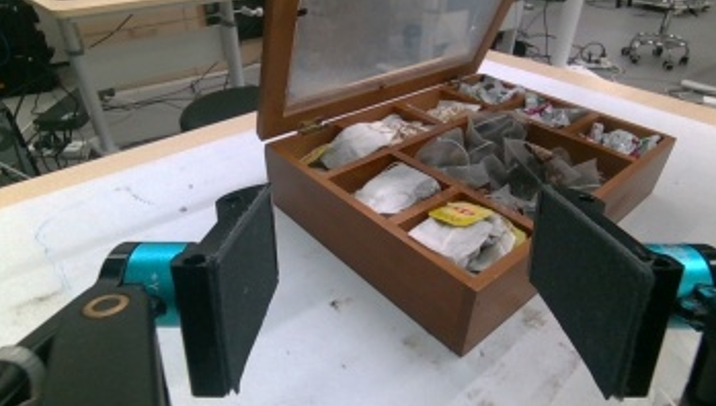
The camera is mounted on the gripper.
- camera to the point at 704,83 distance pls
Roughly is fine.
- 258 centimetres
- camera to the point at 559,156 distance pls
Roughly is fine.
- 32 centimetres
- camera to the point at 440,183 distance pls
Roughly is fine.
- 29 centimetres
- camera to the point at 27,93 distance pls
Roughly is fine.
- 232 centimetres
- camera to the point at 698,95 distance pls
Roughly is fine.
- 243 centimetres
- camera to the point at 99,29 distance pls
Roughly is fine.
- 183 centimetres
